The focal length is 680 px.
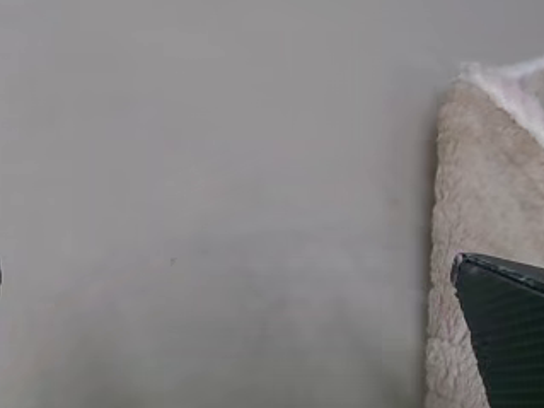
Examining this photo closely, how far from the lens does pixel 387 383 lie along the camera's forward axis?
177 millimetres

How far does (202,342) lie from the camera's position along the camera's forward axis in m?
0.178

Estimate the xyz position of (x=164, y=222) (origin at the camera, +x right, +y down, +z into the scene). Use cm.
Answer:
(-3.3, 0.6, 20.7)

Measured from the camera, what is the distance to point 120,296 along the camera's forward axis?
183 mm

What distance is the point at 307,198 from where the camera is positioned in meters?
0.225

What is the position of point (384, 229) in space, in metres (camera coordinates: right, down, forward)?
(0.035, 0.008, 0.220)

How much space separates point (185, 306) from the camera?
185 millimetres

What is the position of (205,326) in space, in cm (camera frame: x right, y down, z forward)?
(-1.8, 3.3, 18.2)

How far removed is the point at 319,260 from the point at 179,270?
42 millimetres

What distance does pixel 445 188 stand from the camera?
0.228 metres

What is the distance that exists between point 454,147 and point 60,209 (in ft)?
0.440

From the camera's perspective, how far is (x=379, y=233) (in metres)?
0.218

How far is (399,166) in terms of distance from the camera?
0.800ft

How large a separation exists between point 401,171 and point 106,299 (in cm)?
11.4

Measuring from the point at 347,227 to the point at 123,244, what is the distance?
0.232ft

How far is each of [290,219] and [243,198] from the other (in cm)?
1.7

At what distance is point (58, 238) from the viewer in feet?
0.639
